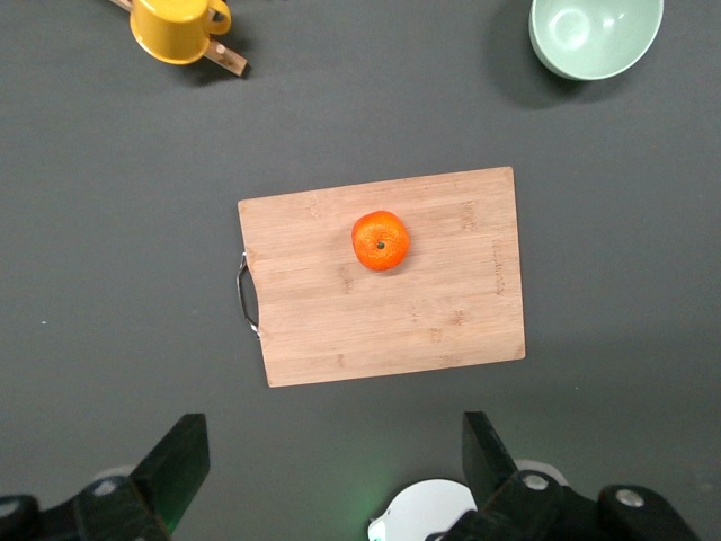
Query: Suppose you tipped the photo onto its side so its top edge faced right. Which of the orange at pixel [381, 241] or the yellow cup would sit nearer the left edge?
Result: the orange
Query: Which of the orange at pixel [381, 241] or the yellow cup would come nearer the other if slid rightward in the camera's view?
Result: the yellow cup
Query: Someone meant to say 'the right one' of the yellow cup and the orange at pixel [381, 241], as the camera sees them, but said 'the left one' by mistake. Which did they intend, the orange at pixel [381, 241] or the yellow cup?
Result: the orange
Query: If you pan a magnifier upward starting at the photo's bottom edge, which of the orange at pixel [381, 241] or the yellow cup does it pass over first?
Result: the orange
